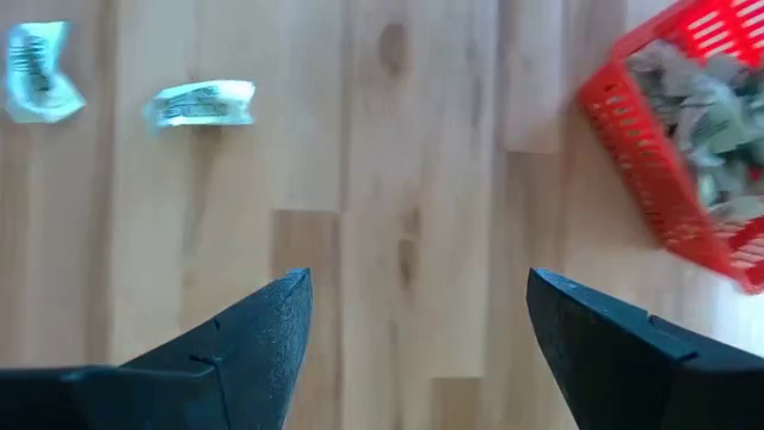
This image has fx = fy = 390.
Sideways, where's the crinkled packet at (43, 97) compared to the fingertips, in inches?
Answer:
The left-right offset of the crinkled packet at (43, 97) with respect to the end effector is 7.5 in left.
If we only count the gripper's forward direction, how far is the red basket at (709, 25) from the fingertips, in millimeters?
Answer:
Along where the gripper points, the separation between its tips and the red basket at (709, 25) is 156 mm.
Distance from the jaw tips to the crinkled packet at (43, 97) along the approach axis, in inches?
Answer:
Counting only the direction the gripper points, the crinkled packet at (43, 97) is ahead of the jaw tips by 4.4 in.
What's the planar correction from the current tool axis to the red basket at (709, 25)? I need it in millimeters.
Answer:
The sideways and vertical offset from the gripper's axis to the red basket at (709, 25) is 179 mm right and 82 mm up.
